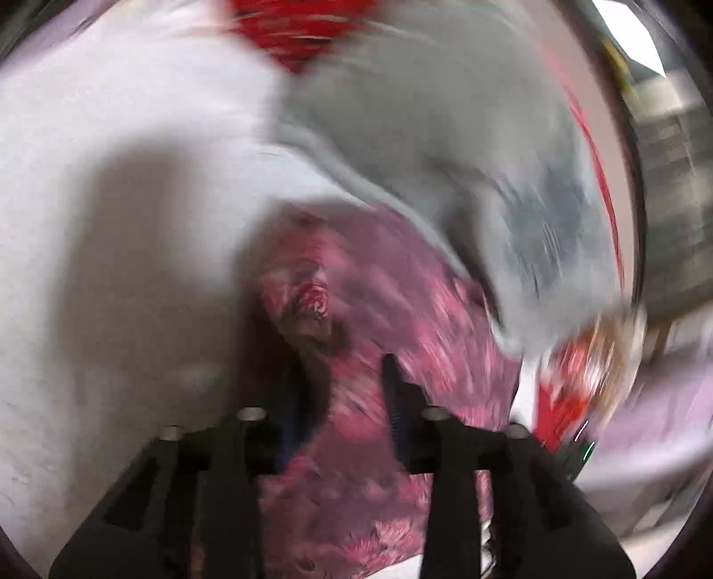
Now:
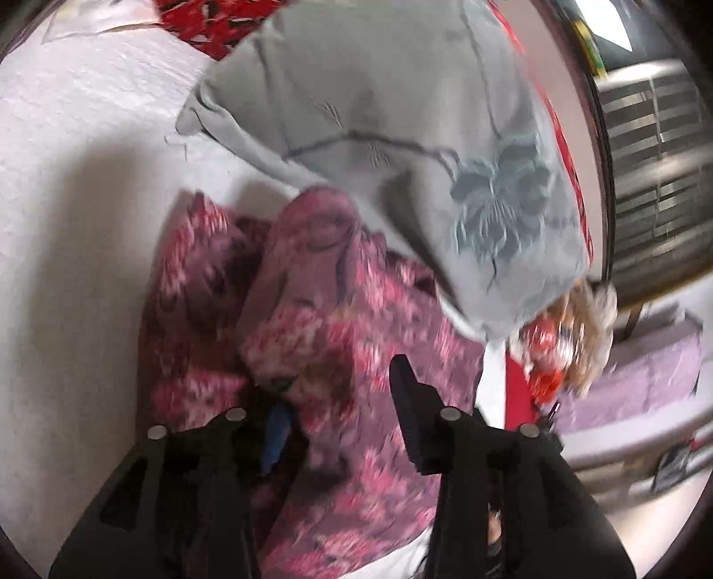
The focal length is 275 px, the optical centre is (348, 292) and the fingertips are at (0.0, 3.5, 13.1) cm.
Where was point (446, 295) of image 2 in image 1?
[491, 310]
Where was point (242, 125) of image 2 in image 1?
[327, 143]
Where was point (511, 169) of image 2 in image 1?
[554, 194]
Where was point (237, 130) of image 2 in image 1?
[323, 147]
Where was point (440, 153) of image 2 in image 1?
[494, 179]
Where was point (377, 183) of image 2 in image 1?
[441, 206]
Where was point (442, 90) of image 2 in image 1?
[499, 123]
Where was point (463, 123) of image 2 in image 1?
[515, 153]
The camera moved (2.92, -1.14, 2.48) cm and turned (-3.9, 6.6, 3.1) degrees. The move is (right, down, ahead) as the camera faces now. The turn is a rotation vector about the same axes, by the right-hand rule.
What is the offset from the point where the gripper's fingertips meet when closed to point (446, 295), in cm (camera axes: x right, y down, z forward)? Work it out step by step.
Same point in image 1: (491, 310)
Lens distortion: too large to triangulate
Estimated depth ≈ 32.9 cm
Right of the camera ≈ 12.2 cm
Down from the camera ≈ 0.3 cm
Offset = (right, down, depth) - fingertips = (12.2, 0.3, 32.9) - (0.0, 3.5, 13.1) = (12.2, -3.2, 19.8) cm
Is that point where the fingertips would close? no
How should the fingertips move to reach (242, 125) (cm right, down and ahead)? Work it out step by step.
Same point in image 1: (327, 143)
Lens distortion: too large to triangulate
Estimated depth ≈ 15.7 cm
Right of the camera ≈ -7.4 cm
Down from the camera ≈ -11.8 cm
Offset = (right, down, depth) - fingertips = (-7.4, -11.8, 15.7) - (0.0, 3.5, 13.1) = (-7.4, -15.3, 2.6) cm
Is that point where the fingertips would close? no
